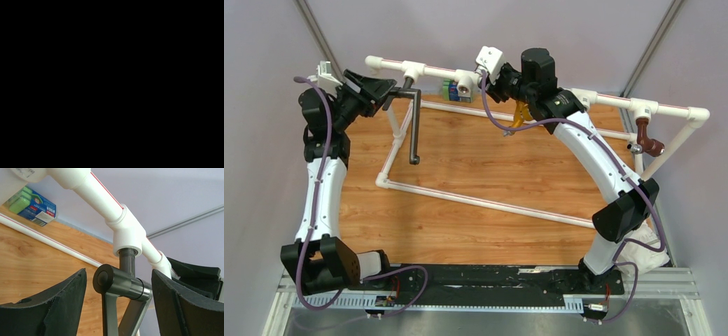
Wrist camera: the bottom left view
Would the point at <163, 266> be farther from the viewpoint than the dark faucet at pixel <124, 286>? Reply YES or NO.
YES
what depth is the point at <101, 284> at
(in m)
0.149 m
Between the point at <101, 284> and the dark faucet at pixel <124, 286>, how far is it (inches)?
1.0 in
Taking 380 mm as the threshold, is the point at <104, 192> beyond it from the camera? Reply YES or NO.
NO
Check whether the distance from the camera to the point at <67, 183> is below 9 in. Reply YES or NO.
YES
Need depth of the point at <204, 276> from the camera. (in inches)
13.2 in
